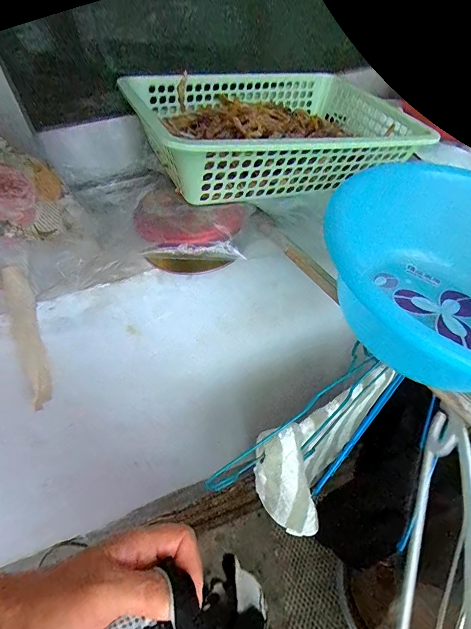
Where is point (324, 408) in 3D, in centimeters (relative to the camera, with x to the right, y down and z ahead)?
(12.8, 13.5, 49.8)

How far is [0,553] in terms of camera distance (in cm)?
56.7

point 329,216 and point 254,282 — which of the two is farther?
point 254,282

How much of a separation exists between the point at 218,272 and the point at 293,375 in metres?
0.330

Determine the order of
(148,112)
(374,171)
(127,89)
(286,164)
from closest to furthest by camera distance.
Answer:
(374,171), (286,164), (127,89), (148,112)

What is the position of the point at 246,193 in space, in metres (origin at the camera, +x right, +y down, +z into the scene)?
(0.013, -0.136, 0.387)

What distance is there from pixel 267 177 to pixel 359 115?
0.249 m

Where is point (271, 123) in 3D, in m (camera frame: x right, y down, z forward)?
(0.045, -0.240, 0.434)

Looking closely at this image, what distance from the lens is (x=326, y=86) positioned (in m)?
0.543

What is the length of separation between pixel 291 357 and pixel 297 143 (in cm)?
42.1

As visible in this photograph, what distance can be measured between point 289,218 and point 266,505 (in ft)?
1.442

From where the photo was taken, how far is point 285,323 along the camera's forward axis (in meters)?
0.624

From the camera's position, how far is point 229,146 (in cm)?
33.0

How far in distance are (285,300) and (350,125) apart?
0.288 meters

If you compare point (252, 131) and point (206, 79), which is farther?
point (206, 79)

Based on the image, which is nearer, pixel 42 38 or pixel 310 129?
pixel 42 38

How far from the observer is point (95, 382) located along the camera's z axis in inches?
20.55

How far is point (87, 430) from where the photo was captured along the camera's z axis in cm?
57.4

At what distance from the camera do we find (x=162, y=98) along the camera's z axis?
0.481 metres

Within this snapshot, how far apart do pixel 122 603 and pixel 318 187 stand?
42.9cm

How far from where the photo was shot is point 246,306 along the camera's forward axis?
0.563m

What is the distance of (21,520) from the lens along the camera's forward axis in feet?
1.886

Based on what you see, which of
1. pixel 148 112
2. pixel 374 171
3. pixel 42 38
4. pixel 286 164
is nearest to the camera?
pixel 42 38
